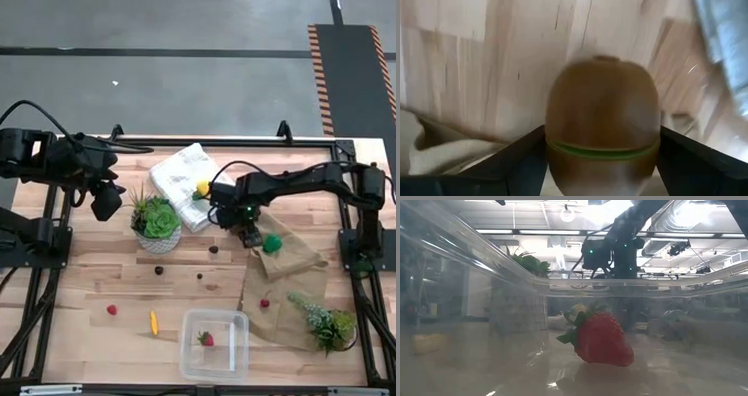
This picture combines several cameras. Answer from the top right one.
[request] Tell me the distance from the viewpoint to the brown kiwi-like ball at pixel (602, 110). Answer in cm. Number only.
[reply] 7.3
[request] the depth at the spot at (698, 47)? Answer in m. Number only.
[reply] 0.101
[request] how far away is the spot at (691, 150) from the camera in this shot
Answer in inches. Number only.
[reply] 2.8
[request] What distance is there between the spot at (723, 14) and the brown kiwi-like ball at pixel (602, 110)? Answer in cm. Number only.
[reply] 7.4
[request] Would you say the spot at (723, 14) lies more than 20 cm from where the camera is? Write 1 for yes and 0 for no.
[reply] 0
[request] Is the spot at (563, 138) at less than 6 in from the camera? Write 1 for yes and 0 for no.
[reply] 1
